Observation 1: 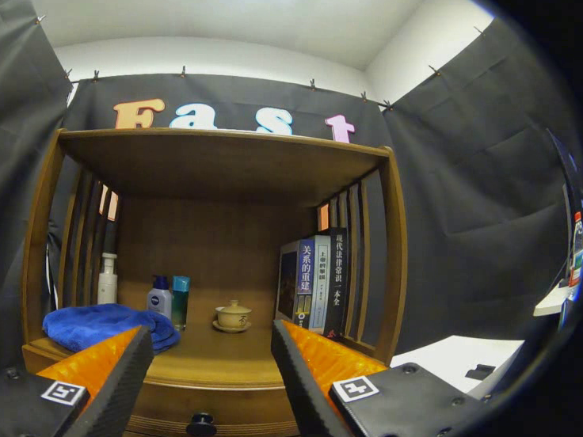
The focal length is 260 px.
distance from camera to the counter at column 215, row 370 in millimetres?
312 millimeters
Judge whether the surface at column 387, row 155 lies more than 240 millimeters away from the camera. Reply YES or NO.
YES
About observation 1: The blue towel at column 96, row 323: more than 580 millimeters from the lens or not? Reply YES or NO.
NO
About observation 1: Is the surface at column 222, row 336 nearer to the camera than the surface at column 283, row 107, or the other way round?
the surface at column 222, row 336
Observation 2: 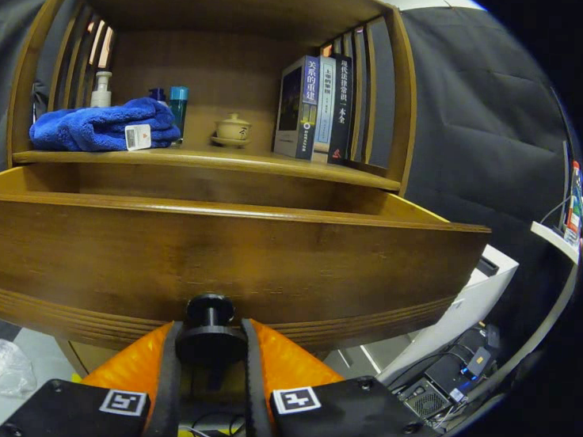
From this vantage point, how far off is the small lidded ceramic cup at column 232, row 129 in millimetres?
527 millimeters
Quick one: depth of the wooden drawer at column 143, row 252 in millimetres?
124 millimeters
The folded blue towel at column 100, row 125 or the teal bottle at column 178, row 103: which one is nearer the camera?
the folded blue towel
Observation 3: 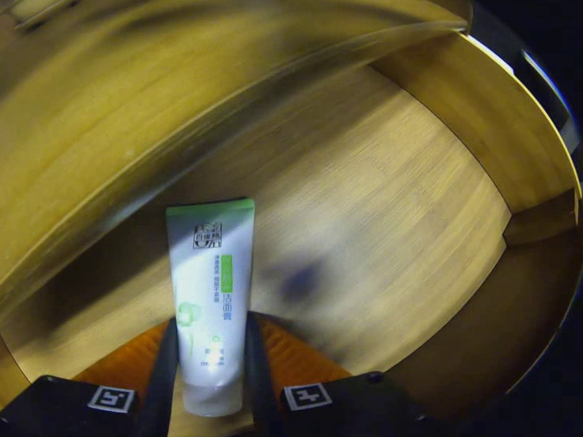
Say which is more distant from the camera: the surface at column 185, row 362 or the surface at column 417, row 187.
the surface at column 417, row 187
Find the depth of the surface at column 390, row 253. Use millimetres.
164 millimeters
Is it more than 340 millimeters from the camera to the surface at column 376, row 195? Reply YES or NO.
NO
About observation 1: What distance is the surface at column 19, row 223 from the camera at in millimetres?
653 millimeters
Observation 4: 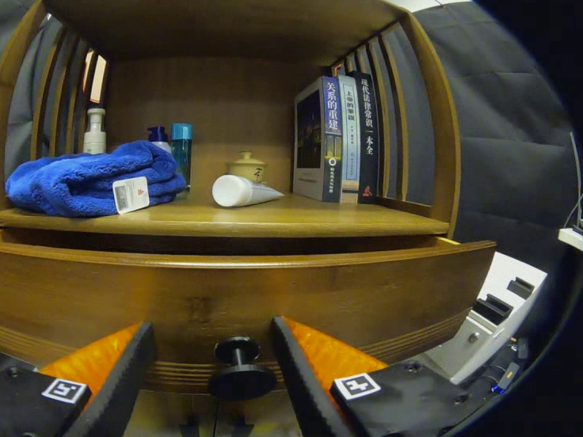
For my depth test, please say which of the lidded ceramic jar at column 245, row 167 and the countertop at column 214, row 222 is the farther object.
the lidded ceramic jar
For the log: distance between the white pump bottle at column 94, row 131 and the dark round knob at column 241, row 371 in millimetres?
508 millimeters
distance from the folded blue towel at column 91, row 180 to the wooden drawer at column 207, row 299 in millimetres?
160 millimeters
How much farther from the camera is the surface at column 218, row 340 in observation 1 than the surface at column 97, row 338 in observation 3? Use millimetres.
348 millimeters
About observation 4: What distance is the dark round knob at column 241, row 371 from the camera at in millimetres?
104 millimeters
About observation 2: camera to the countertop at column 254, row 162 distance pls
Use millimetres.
300 millimeters
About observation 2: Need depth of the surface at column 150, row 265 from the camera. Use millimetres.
127 millimeters
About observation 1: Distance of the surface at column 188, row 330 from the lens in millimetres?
518 millimeters
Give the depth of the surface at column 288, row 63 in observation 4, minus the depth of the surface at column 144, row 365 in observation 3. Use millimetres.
480 millimeters
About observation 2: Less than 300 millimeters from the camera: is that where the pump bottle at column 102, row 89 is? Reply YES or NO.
NO
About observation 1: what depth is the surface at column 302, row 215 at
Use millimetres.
772 millimeters
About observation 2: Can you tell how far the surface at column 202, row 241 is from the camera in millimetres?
132 millimeters
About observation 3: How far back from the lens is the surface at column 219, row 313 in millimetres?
124 millimeters
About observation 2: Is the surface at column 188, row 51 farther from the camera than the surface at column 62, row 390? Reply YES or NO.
YES
